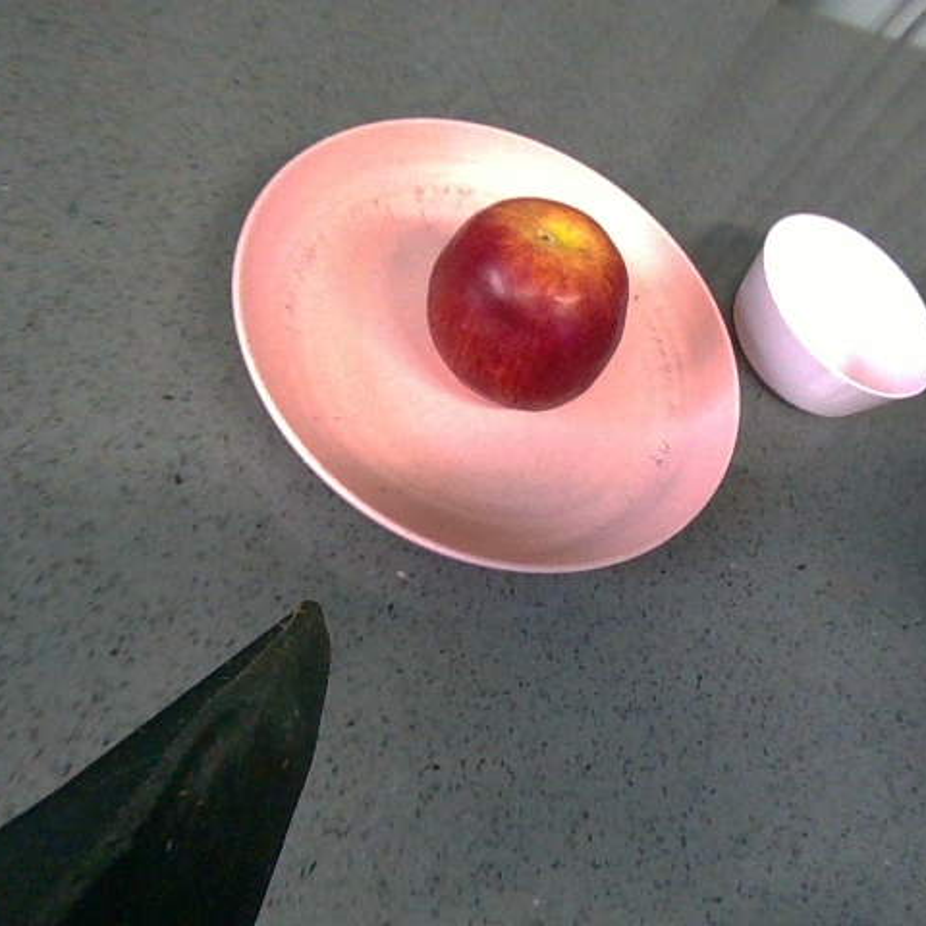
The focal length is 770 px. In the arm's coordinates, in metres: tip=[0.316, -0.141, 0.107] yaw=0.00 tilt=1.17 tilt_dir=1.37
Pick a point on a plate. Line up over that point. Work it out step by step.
Plate: at (573, 487)
Where the gripper would land: (341, 835)
Error right in the image ≈ 0.071 m
Error up in the image ≈ 0.138 m
Image right, in the arm's axes = (cos(yaw), sin(yaw)) = (cos(0.00), sin(0.00)) = (1.000, 0.000)
Image up, in the arm's axes = (-sin(yaw), cos(yaw)) = (0.000, 1.000)
Move = error right × image right + error up × image up = 0.071 × (1.000, 0.000) + 0.138 × (0.000, 1.000) = (0.071, 0.138) m
Target = tip + move = (0.316, -0.141) + (0.071, 0.138) = (0.387, -0.003) m
Length of the move = √(0.071² + 0.138²) = 0.155 m
Lined up already (within 0.02 m)? 0.155 ≥ 0.02, so no
